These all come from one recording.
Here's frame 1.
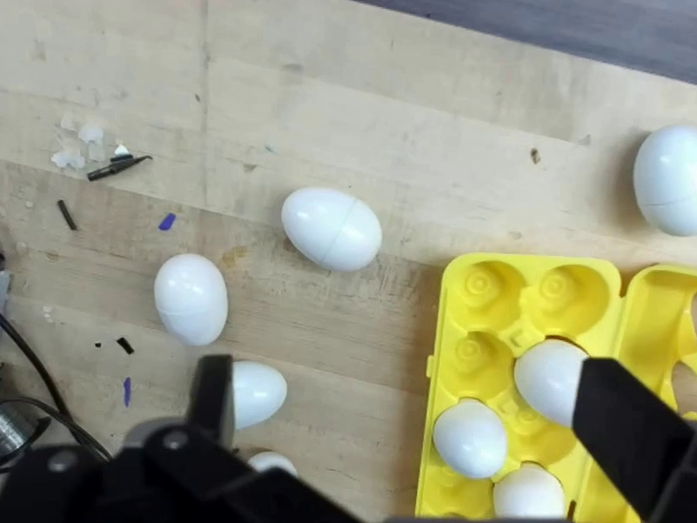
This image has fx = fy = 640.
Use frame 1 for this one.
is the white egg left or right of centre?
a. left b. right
a
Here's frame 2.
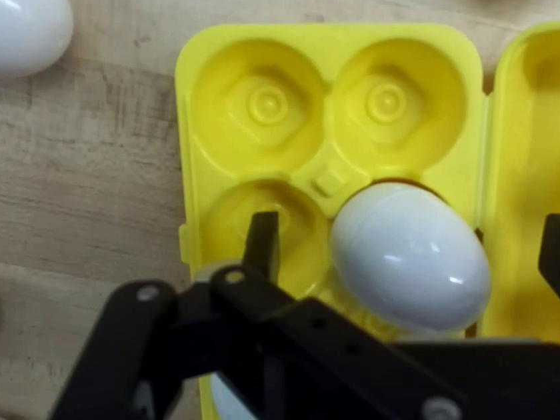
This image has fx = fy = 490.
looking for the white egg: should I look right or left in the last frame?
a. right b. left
a
